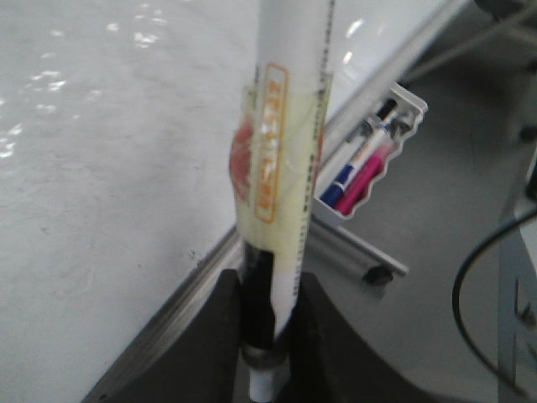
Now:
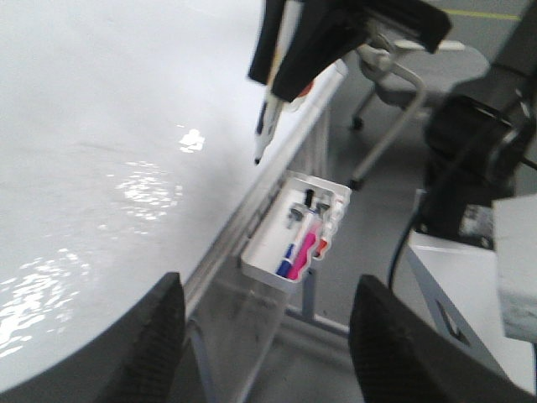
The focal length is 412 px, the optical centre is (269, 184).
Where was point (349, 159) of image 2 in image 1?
hidden
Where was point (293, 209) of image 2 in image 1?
[364, 120]
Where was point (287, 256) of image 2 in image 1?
[341, 180]
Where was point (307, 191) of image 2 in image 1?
[388, 101]
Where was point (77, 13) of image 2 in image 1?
out of view
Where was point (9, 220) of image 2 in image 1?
out of view
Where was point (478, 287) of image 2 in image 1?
out of view
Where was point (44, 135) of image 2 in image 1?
out of view
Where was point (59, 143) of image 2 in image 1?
out of view
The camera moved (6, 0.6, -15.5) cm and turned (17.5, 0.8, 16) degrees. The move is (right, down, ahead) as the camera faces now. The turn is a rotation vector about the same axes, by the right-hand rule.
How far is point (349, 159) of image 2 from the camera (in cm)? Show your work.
Same point in image 1: hidden, so can't triangulate
Estimated depth ≈ 197.4 cm
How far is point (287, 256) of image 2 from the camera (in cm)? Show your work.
Same point in image 1: (341, 180)
Lens distortion: small
Corrected for the turn = (341, 180) rotated by (-17.5, -0.8, -16) degrees = (352, 287)
Disparity in x = 352 - 287 = 65 px
Pixels from centre = 352 - 269 = 83 px
Depth = (focal length · move right - pixels from centre · move ahead) / disparity = (412 · 6 - 83 · (-15.5)) / 65 = (2472 - (-1286.5)) / 65 = 3758.5 / 65 = 57.8 cm
